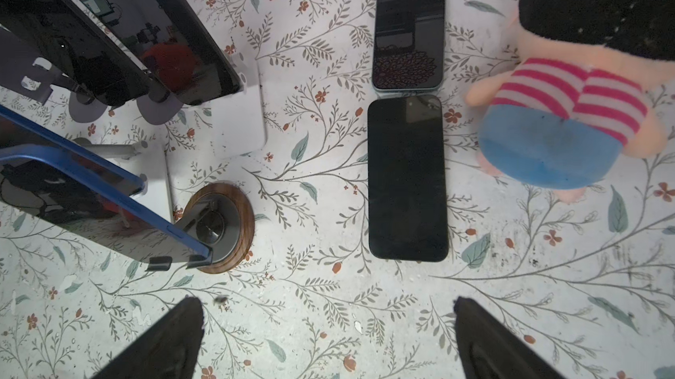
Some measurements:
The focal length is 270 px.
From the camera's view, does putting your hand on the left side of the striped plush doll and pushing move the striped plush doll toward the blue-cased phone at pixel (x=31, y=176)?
no
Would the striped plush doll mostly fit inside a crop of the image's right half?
yes
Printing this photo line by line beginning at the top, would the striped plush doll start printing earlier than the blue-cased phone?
yes
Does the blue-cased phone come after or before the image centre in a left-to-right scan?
before
